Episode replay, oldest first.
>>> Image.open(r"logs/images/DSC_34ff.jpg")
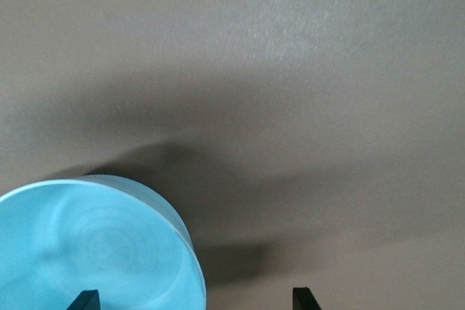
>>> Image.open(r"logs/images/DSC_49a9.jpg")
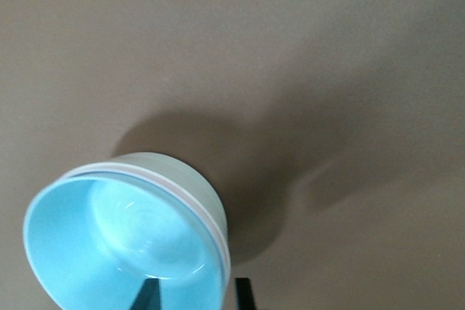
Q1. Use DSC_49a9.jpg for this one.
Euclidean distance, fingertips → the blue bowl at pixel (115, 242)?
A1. From the end effector fingertips to the blue bowl at pixel (115, 242) it is 7.3 centimetres.

